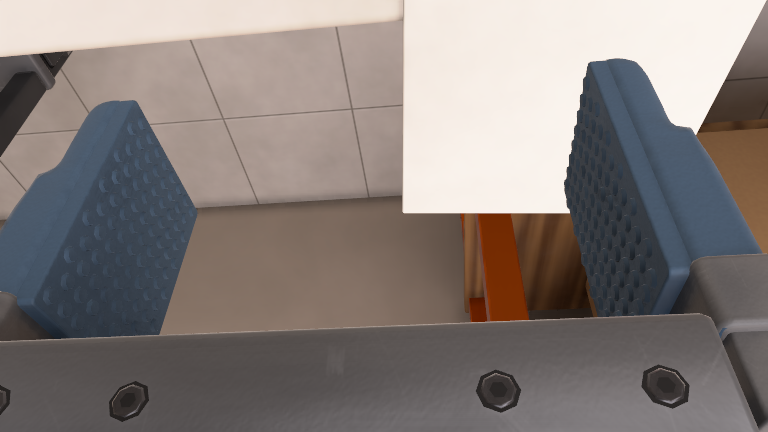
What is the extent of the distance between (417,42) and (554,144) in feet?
0.351

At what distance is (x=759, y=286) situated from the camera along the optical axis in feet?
0.237

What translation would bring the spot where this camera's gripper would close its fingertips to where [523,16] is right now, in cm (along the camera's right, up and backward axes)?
(7.2, 8.0, -13.7)

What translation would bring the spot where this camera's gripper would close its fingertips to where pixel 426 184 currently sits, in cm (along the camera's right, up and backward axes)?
(3.2, 0.4, -22.6)

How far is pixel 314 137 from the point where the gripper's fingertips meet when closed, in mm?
1198

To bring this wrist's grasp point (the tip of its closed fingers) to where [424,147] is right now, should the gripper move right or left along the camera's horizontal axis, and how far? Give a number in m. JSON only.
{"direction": "right", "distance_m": 0.029}

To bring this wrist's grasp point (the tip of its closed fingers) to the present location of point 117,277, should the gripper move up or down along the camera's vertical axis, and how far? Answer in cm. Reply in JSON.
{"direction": "down", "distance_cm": 2.8}

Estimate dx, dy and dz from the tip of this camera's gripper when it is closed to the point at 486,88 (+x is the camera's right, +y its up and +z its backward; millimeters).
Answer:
(60, 53, -169)

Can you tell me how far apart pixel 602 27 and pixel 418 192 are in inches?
5.73

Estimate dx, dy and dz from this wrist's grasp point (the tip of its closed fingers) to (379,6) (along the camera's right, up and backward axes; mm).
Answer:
(2, 85, -138)

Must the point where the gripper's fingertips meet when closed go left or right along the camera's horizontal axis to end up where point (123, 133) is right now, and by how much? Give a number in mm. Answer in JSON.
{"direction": "left", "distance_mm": 50}

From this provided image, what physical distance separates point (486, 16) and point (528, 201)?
0.455 feet

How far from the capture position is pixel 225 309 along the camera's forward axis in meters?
1.276

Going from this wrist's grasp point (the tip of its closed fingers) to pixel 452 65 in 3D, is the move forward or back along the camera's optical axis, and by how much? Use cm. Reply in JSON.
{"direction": "forward", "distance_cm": 15.9}

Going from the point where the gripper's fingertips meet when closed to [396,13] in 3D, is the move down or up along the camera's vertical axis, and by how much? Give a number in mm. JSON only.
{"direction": "up", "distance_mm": 83}

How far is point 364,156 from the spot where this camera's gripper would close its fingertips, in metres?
1.226

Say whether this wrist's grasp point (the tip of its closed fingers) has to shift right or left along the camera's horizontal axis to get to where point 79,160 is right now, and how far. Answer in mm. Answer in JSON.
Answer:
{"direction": "left", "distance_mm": 55}

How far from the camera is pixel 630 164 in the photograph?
9.2 centimetres

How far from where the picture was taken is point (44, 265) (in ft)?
0.300

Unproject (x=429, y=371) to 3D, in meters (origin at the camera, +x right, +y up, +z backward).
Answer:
(0.005, -0.018, -0.064)
